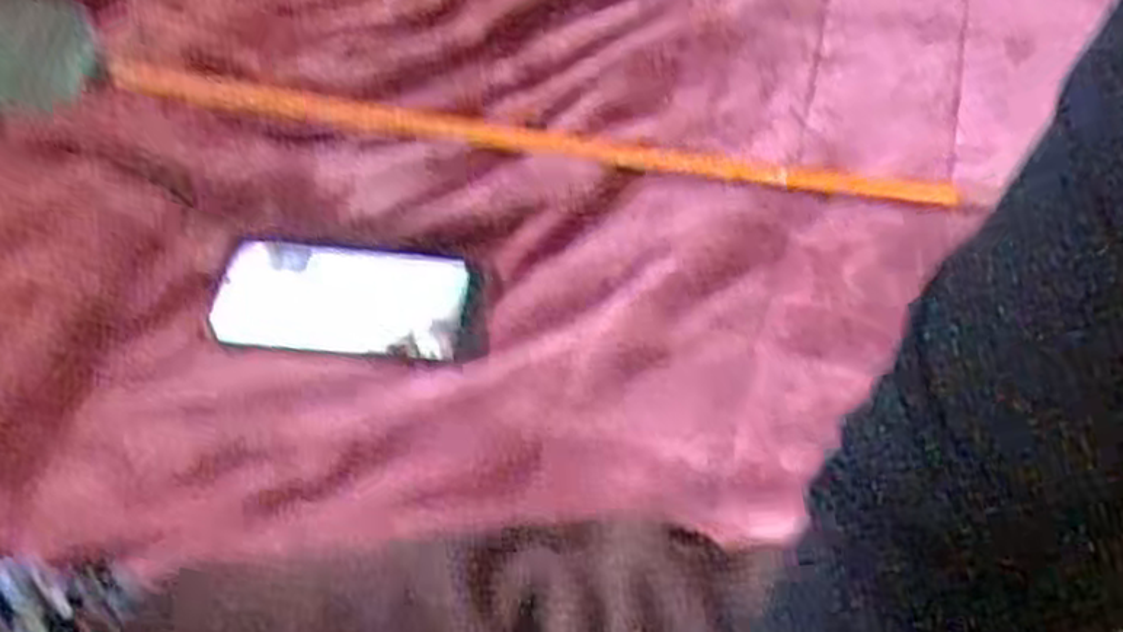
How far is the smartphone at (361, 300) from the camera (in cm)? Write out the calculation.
Opposite edges: (217, 290), (478, 311)
Actual span across the view: about 16.1 cm
Span in the image = sqrt((478 - 217)^2 + (311 - 290)^2) = 262 px
Focal length: about 1140 px
Depth = focal length * actual span / span in the image = 1140 * 16.1 / 262 = 70.1 cm
